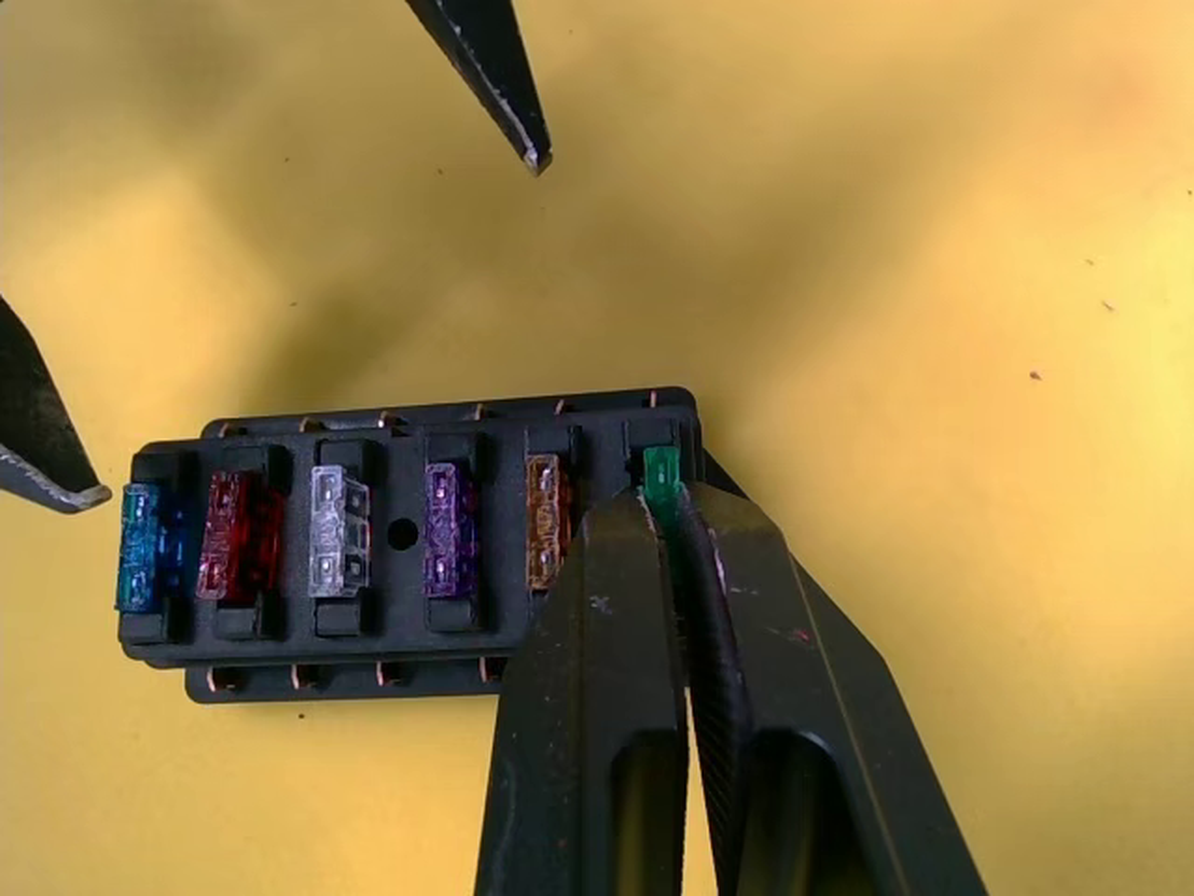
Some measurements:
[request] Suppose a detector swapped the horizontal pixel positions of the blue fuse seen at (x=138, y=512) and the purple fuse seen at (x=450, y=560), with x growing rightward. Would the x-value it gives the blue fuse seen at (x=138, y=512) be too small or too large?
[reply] Too large
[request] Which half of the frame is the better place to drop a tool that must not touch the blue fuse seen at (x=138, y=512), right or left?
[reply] Right
